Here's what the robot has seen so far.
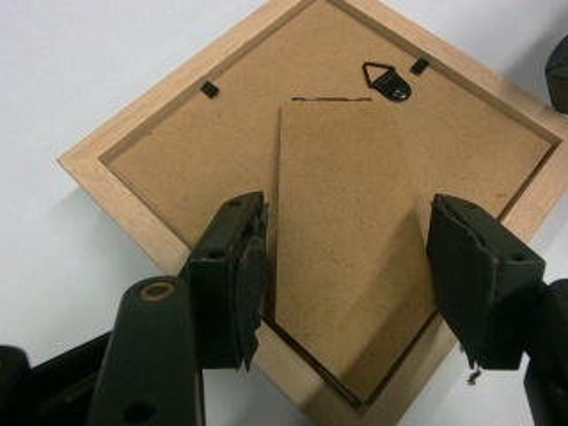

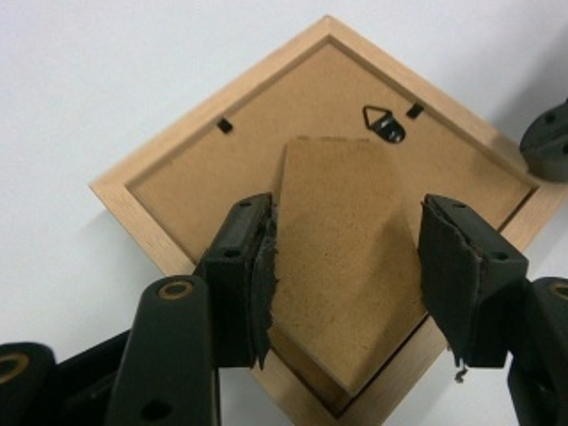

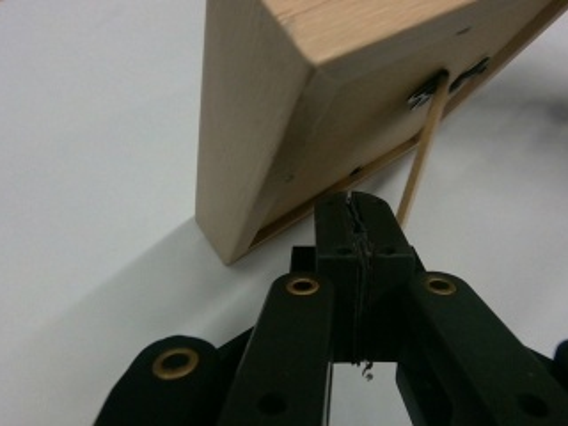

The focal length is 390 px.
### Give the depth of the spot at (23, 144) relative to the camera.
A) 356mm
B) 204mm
B

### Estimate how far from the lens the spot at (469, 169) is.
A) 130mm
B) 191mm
B

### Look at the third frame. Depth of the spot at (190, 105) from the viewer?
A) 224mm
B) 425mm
A

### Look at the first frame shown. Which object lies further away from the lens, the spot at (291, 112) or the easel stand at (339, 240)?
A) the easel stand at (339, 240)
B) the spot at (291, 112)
B

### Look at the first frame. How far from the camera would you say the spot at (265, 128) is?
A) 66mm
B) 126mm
B

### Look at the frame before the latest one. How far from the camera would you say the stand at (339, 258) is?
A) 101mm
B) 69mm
A

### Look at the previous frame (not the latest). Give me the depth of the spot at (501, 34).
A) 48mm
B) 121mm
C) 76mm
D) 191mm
D

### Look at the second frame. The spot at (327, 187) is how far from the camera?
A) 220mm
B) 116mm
B

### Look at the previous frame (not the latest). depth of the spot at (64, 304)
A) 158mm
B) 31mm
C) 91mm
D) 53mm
A

